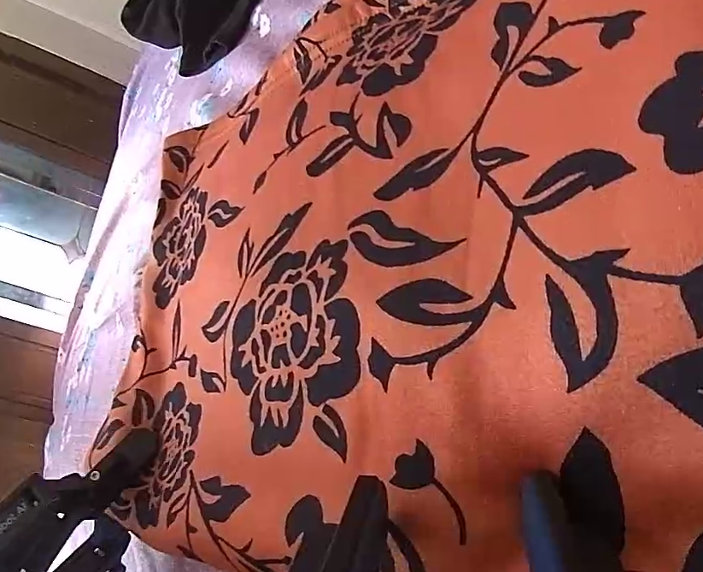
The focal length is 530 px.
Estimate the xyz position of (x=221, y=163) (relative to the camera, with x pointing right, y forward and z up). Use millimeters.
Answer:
(-74, 285, 69)

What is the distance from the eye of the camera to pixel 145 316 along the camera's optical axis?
303mm

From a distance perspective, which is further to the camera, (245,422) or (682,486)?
(245,422)

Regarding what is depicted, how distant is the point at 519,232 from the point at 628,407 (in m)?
0.05

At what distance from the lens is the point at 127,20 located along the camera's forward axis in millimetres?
528

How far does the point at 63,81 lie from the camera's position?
103.4 centimetres

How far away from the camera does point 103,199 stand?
73.2 centimetres

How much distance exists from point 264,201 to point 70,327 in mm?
550

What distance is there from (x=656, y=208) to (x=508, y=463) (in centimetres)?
6.4

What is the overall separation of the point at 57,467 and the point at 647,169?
2.175 feet

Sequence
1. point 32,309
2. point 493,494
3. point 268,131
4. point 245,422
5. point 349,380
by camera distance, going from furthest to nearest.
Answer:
point 32,309 → point 268,131 → point 245,422 → point 349,380 → point 493,494

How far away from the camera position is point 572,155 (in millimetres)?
114

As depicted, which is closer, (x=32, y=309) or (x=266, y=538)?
(x=266, y=538)

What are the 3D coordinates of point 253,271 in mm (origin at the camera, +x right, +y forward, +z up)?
(-41, 216, 6)

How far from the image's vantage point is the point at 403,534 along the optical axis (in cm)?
12.2

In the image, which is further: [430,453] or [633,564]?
[430,453]

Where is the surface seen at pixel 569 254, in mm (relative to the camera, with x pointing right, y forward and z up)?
(47, 108, 8)

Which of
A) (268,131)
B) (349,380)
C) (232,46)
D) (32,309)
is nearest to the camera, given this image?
(349,380)

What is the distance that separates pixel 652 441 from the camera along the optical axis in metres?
0.08

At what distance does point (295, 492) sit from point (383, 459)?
4.2 cm

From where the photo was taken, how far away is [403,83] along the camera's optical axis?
178mm

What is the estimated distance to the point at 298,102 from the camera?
0.785 ft

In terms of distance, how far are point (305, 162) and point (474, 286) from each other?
4.37 inches
